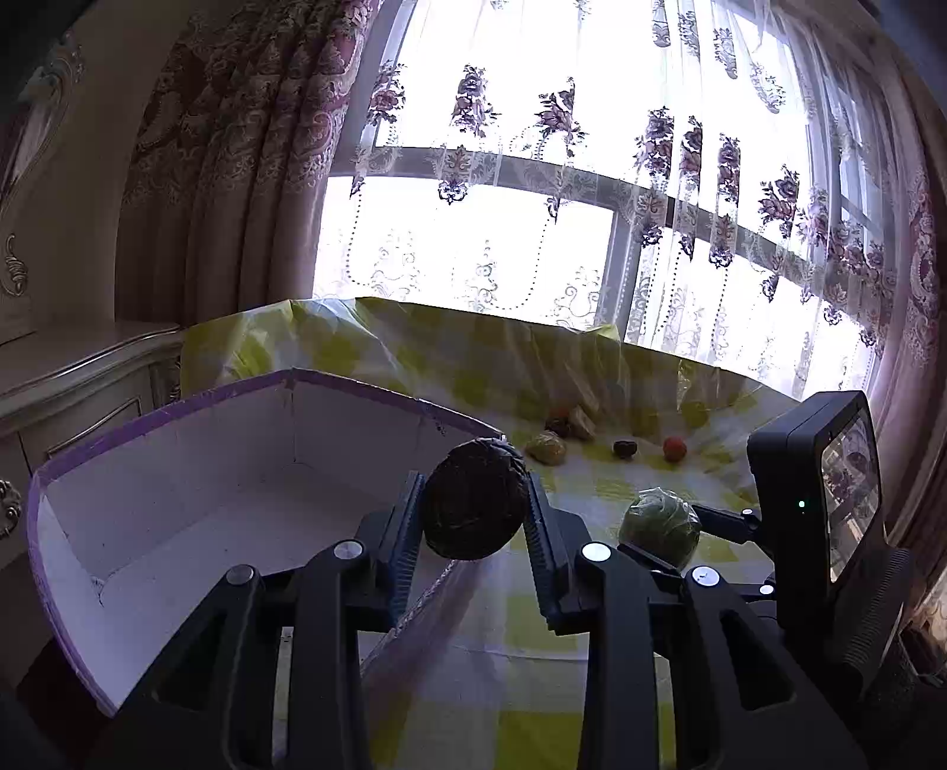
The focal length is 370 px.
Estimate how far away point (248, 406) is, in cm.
31.4
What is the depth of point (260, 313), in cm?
35.6
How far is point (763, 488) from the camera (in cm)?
9.3
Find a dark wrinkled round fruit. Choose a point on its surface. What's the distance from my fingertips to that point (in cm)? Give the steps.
Where the fingertips would meet: at (475, 488), depth ~ 13.1 cm
Dark wrinkled round fruit: at (474, 498), depth ~ 11.0 cm
Ahead = object depth - fingertip depth = 11.0 - 13.1 = -2.1 cm
Right of the fingertips ~ 0.0 cm
Down from the fingertips ~ -0.2 cm
Distance = sqrt(ahead**2 + right**2 + down**2) = sqrt((-2.1)**2 + 0.0**2 + (-0.2)**2) = 2.1 cm
